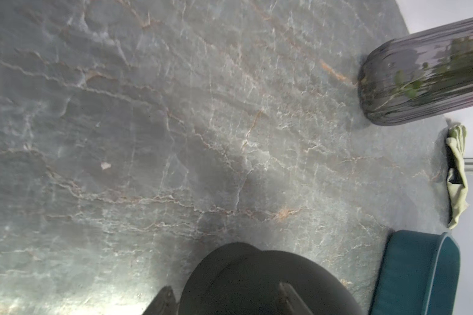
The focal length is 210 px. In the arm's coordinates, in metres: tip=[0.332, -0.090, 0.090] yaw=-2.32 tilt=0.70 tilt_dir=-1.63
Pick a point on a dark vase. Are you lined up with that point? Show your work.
Dark vase: at (438, 71)
Spot straight below the gripper: (168, 247)
Error right in the picture ≈ 0.272 m
Error up in the picture ≈ 0.156 m
Picture right, in the arm's axes = (cos(yaw), sin(yaw)) = (cos(-2.32), sin(-2.32)) = (-0.681, -0.732)
Picture up, in the arm's axes = (-sin(yaw), cos(yaw)) = (0.732, -0.681)
Move = error right × picture right + error up × picture up = 0.272 × (-0.681, -0.732) + 0.156 × (0.732, -0.681) = (-0.071, -0.305) m
Target = tip + move = (0.332, -0.090) + (-0.071, -0.305) = (0.261, -0.395) m
Distance to move = √((-0.071)² + (-0.305)²) = 0.313 m
Lined up (within 0.02 m)? 0.313 ≥ 0.02, so no
